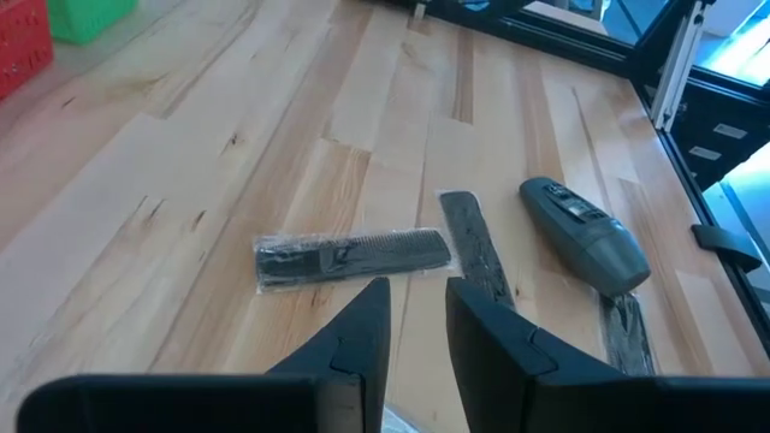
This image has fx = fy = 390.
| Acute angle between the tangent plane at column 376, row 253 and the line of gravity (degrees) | 90 degrees |
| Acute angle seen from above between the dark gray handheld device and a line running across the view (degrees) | 66 degrees |
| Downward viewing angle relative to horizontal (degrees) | 49 degrees |
